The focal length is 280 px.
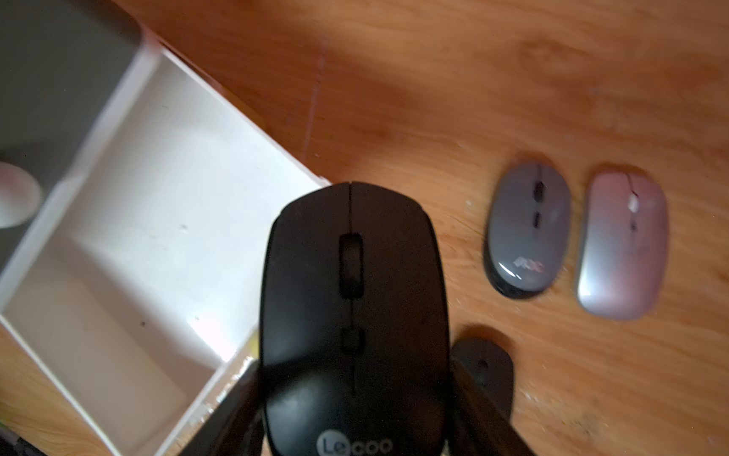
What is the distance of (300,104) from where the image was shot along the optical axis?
0.29m

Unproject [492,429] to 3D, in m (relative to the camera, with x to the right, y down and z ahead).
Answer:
(0.031, 0.044, 0.070)

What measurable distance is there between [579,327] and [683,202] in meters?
0.13

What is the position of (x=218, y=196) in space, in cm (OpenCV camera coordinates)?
(-11.1, -2.3, 21.4)

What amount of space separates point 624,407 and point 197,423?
33.5 cm

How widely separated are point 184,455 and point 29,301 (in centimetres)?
23.2

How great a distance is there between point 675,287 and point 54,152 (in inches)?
17.07

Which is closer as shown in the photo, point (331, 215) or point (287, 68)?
point (331, 215)

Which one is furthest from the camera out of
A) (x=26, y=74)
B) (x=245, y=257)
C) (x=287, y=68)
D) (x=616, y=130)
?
(x=287, y=68)

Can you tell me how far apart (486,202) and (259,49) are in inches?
10.90

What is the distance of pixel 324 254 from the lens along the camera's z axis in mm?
86

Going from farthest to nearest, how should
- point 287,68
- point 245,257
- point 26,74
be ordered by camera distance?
point 287,68, point 245,257, point 26,74

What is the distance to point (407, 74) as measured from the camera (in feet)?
0.90

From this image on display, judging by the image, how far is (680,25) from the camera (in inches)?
9.36

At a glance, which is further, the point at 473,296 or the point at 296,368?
the point at 473,296

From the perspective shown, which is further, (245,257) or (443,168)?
(443,168)

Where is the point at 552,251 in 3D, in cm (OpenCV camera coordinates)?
(14.7, 1.7, 22.7)

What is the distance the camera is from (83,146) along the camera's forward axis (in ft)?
0.50

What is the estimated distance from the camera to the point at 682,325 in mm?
238

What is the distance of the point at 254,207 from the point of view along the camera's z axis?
212 mm

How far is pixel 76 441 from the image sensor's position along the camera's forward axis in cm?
32.4

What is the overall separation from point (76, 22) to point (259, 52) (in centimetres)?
19.9

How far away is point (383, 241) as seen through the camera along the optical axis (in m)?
0.09
